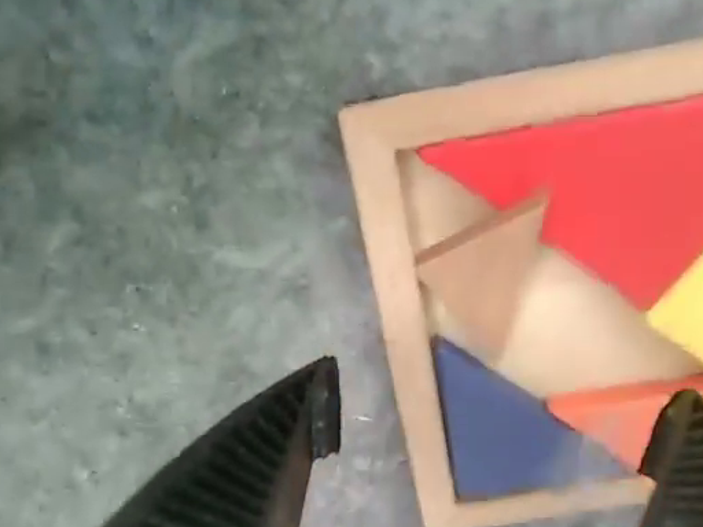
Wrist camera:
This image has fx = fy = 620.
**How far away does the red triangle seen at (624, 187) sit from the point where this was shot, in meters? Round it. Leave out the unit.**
0.13

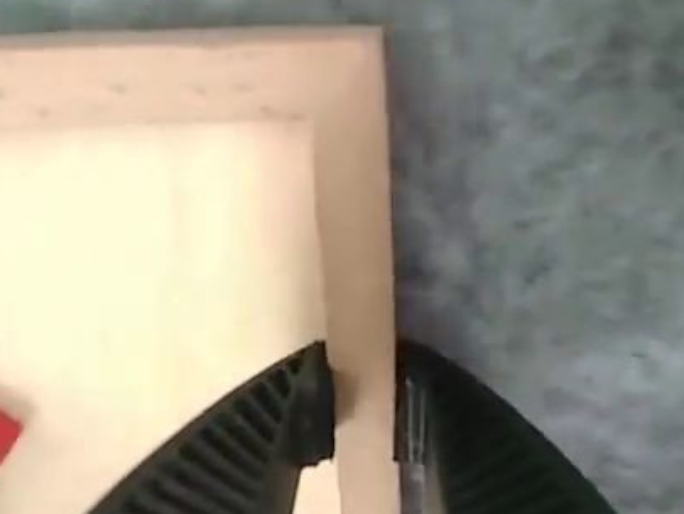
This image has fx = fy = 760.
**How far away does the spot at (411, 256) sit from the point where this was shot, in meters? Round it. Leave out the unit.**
0.12

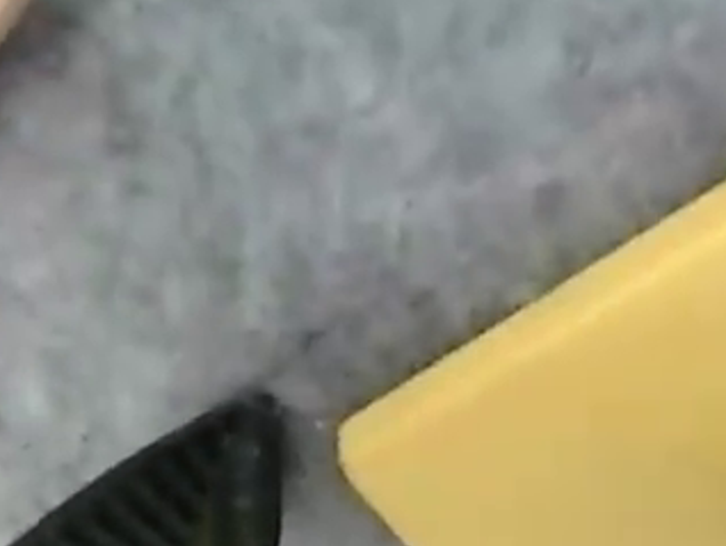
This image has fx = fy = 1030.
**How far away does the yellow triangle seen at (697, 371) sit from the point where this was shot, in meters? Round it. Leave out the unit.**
0.11

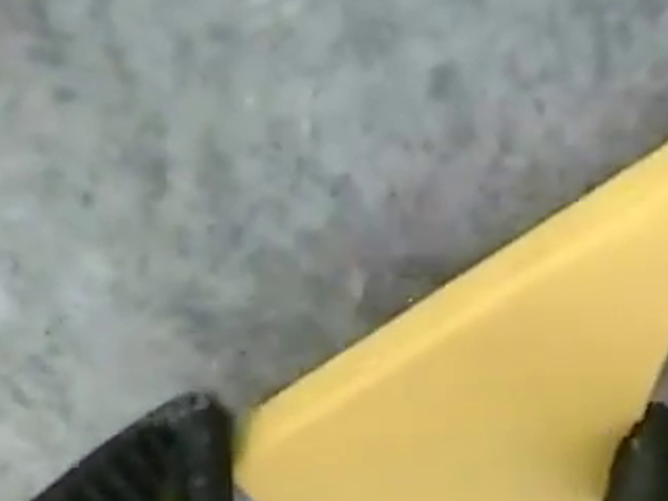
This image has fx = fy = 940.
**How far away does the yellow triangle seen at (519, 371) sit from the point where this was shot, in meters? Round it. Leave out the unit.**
0.11

